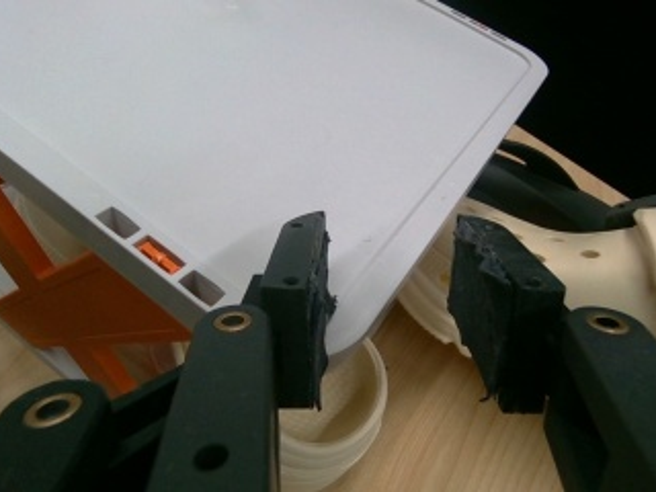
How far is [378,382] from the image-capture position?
0.215 m

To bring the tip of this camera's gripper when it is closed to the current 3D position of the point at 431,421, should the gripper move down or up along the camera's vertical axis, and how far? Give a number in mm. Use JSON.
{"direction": "down", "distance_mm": 104}

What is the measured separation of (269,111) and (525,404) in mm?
121

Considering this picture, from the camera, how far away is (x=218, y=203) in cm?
12.2

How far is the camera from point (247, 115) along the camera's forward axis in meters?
0.150

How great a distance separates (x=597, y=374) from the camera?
0.193 ft

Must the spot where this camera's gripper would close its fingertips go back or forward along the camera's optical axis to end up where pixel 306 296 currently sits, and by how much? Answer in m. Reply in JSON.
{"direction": "back", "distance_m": 0.038}

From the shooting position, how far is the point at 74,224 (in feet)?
0.359

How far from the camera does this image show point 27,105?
5.02 inches

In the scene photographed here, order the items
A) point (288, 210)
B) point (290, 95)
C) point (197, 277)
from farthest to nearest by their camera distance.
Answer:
1. point (290, 95)
2. point (288, 210)
3. point (197, 277)

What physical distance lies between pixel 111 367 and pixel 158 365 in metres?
0.020

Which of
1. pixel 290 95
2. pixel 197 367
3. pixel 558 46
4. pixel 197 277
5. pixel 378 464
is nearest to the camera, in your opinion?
pixel 197 367

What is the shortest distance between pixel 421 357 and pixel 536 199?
0.171 meters

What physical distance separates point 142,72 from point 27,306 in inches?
4.35

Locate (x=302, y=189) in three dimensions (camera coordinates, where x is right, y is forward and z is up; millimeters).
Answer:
(-8, 134, 17)

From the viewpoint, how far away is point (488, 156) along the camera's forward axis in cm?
17.0

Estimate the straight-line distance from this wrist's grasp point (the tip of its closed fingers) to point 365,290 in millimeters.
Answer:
7

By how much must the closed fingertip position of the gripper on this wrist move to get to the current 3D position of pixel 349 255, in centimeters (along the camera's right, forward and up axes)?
(-0.9, 1.0, 0.4)

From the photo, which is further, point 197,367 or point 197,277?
point 197,277

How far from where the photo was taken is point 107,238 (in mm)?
104

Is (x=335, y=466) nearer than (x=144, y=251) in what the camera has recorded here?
No

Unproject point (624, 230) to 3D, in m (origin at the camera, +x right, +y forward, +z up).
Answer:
(0.156, 0.227, 0.008)

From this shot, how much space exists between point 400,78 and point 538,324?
14.7 centimetres

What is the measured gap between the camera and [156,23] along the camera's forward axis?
0.561ft

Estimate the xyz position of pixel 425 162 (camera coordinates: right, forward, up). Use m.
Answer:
(0.035, 0.158, 0.030)

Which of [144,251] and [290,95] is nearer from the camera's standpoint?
[144,251]

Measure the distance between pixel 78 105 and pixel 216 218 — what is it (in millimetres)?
57
